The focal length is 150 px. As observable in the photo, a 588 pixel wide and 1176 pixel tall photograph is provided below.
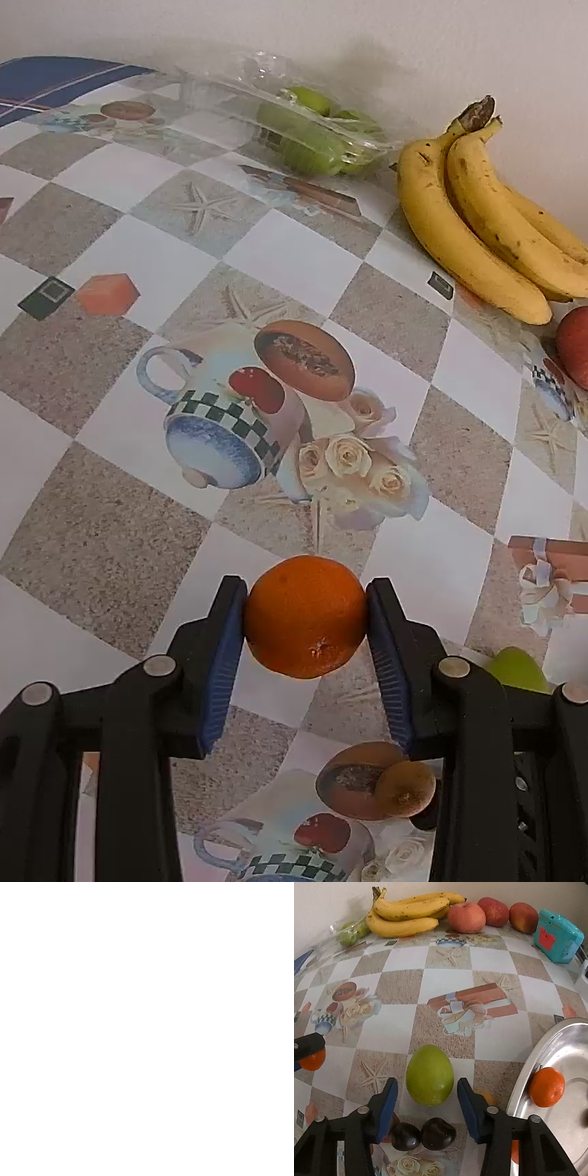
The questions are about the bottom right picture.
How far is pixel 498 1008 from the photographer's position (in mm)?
166

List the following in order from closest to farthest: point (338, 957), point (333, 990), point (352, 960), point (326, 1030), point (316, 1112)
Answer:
point (316, 1112), point (326, 1030), point (333, 990), point (352, 960), point (338, 957)

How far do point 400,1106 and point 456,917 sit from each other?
0.299 metres

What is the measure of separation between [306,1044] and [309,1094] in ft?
0.341

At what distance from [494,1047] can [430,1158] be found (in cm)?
12.5

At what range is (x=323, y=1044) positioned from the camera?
0.112 meters

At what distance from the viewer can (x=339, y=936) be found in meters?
0.246

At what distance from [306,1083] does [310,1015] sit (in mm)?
125

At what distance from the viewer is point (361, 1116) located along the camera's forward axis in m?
0.062

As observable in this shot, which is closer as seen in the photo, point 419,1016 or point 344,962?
point 419,1016

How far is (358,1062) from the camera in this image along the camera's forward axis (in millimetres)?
150

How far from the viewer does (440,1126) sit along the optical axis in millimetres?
100

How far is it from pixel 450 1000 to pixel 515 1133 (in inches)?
5.83

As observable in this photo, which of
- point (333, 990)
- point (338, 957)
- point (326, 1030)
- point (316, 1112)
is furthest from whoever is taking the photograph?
point (338, 957)

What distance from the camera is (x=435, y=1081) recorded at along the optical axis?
0.104 m

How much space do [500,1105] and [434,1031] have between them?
100mm

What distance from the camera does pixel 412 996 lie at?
0.184m

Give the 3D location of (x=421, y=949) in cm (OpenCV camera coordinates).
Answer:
(-3.0, -13.4, 22.8)

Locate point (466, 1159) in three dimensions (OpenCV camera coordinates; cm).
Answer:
(2.7, 11.6, 9.8)

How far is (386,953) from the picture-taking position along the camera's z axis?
234 mm

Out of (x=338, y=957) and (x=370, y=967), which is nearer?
(x=370, y=967)

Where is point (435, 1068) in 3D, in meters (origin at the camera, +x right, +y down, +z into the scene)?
(-0.004, 0.029, 0.109)

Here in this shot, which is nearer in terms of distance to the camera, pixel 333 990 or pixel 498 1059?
pixel 498 1059
